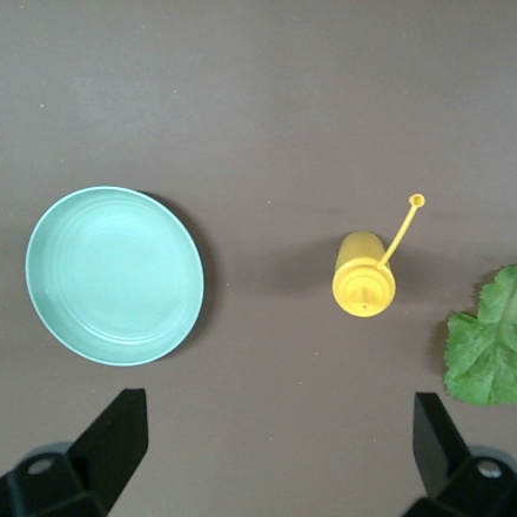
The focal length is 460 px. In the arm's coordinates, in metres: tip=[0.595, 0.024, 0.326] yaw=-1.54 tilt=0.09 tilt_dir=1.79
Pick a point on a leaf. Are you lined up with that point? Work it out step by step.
Leaf: pixel (495, 357)
Where the gripper would land: (327, 252)
Error right in the picture ≈ 0.179 m
Error up in the picture ≈ -0.113 m
Picture right, in the arm's axes = (cos(yaw), sin(yaw)) = (cos(-1.54), sin(-1.54)) = (0.031, -1.000)
Picture up, in the arm's axes = (-sin(yaw), cos(yaw)) = (1.000, 0.031)
Move = error right * picture right + error up * picture up = 0.179 * (0.031, -1.000) + (-0.113) * (1.000, 0.031) = (-0.107, -0.183) m
New position = tip + move = (0.595, 0.024) + (-0.107, -0.183) = (0.488, -0.159) m
Length of the move = sqrt((-0.107)^2 + (-0.183)^2) = 0.212 m
Lined up (within 0.02 m)? 0.212 >= 0.02, so no
